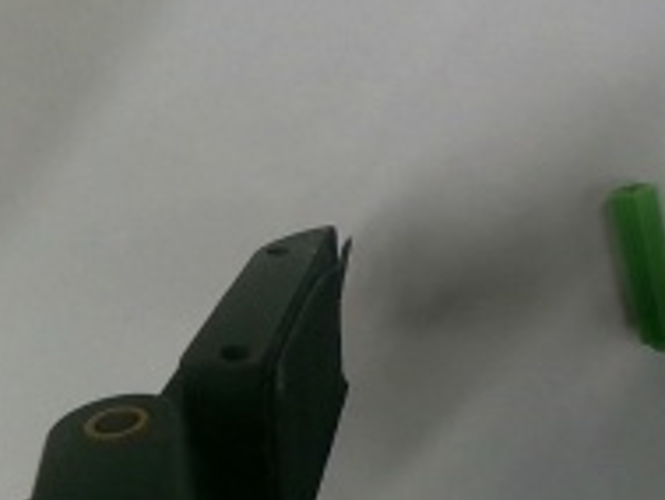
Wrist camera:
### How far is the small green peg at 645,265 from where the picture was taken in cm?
Approximately 10.9 centimetres.

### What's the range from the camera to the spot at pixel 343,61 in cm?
Approximately 11.5 centimetres.

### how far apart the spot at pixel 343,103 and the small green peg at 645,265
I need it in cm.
Approximately 5.2 centimetres.

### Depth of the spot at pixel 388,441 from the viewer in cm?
Approximately 12.7 centimetres.

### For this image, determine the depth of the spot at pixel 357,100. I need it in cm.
Approximately 11.6 centimetres.

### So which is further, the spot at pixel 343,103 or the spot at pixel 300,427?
The spot at pixel 343,103.

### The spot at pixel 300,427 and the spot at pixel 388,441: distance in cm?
Approximately 4.9 centimetres.

